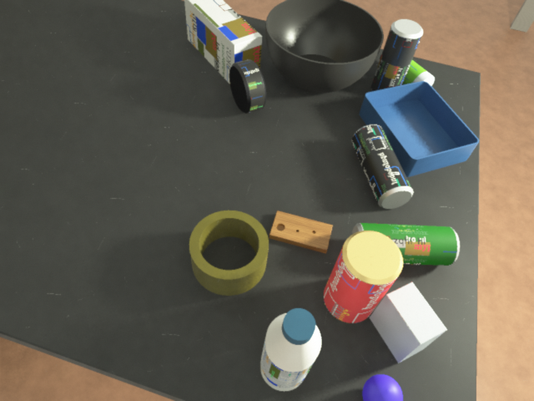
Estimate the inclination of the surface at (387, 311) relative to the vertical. ~0 deg
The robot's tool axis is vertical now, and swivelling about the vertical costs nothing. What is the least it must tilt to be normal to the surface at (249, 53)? ~90 deg
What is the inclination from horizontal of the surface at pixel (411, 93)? ~90 deg
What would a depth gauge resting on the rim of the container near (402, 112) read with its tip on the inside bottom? ~0.041 meters
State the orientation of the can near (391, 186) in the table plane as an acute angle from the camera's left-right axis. ~79 deg
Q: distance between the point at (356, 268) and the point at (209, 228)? ~0.207 meters
